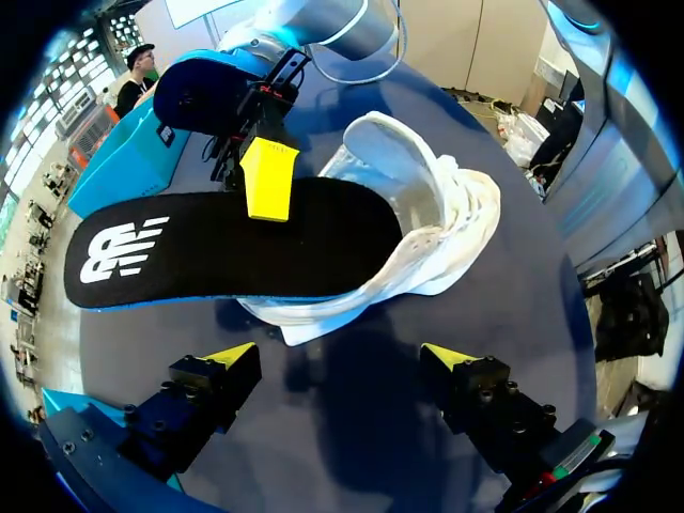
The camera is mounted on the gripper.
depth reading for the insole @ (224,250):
9.1cm
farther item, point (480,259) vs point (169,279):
point (480,259)
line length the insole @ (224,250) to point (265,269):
2.1cm
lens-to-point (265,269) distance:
10.1cm
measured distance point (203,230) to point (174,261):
2.0cm
